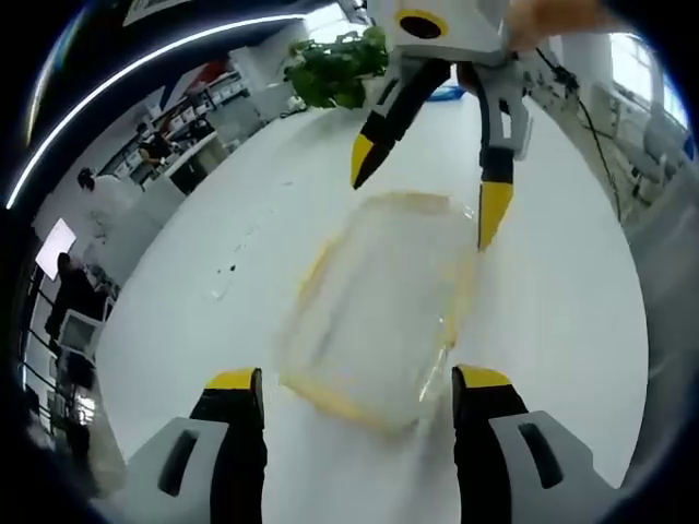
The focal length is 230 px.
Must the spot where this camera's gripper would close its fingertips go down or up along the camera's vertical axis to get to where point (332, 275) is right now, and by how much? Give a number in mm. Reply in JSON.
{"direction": "up", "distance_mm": 35}

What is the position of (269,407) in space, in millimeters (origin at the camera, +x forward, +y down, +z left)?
(186, 145, 87)

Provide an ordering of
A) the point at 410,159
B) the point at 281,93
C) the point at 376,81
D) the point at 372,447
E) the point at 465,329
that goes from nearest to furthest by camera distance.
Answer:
the point at 372,447 → the point at 465,329 → the point at 410,159 → the point at 376,81 → the point at 281,93

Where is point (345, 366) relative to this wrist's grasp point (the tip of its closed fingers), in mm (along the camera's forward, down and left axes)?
(67, 42, 7)

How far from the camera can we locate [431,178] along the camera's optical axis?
1.059ft

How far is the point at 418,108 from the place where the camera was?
15.2 centimetres

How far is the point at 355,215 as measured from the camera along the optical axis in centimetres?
31.1

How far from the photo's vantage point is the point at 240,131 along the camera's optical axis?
153.3cm

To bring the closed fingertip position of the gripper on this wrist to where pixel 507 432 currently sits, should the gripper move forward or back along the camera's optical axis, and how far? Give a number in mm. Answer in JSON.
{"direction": "back", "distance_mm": 79}

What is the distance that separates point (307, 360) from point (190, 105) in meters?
4.741

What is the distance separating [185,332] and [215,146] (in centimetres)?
309.4

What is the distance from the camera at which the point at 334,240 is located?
0.292 meters

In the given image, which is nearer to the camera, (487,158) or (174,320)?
(487,158)

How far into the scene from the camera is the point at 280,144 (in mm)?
647

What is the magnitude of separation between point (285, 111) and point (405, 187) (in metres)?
1.001

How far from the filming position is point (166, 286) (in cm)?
37.5

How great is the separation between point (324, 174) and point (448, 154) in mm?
232

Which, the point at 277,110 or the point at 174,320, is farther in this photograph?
the point at 277,110

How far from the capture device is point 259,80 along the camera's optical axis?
3758mm

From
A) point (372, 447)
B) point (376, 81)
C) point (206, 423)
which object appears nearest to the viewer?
point (206, 423)

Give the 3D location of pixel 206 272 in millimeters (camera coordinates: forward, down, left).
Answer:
(348, 18, 264)

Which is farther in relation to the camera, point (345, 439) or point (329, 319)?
point (329, 319)

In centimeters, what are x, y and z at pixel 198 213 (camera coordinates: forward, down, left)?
(53.7, -13.8, 45.0)

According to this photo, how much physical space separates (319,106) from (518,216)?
0.624 meters

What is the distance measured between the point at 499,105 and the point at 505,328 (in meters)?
0.180

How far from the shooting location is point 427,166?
344mm

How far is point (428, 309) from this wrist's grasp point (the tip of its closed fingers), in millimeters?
103
